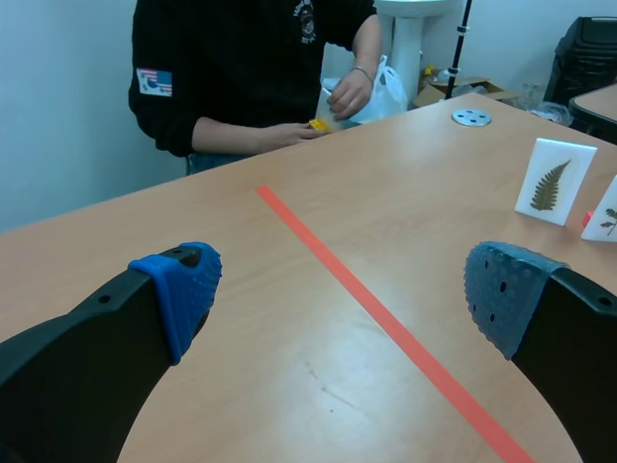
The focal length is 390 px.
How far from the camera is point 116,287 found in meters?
0.089

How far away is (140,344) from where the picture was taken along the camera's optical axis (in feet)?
0.295

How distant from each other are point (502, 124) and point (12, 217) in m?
1.061

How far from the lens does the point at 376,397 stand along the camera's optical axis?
1.107 ft

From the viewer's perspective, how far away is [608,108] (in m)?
0.785

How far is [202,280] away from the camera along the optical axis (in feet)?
0.374

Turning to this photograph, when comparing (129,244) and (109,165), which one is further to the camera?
(109,165)

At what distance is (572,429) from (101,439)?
10.3cm

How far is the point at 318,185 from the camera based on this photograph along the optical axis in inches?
23.80

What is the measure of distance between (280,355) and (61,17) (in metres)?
0.820

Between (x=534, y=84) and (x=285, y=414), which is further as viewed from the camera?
(x=534, y=84)

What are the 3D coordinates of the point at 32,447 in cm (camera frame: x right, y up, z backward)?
(-4.5, -3.5, -6.2)

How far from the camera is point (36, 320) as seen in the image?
1.358 ft

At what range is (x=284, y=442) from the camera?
309 millimetres

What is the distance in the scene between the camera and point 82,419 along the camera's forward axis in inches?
2.88

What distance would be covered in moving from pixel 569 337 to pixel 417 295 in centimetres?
35.0

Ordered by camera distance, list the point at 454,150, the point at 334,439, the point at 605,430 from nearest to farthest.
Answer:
1. the point at 605,430
2. the point at 334,439
3. the point at 454,150

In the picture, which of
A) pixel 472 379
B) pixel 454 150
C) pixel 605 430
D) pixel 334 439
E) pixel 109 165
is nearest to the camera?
pixel 605 430

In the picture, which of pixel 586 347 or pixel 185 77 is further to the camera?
pixel 185 77

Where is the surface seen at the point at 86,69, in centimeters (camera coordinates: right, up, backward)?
(-48.2, 35.1, -85.0)

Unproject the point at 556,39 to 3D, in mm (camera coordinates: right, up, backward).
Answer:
(1414, 1098, -2211)

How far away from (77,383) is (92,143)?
100.2cm

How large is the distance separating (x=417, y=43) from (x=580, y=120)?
74.01 inches
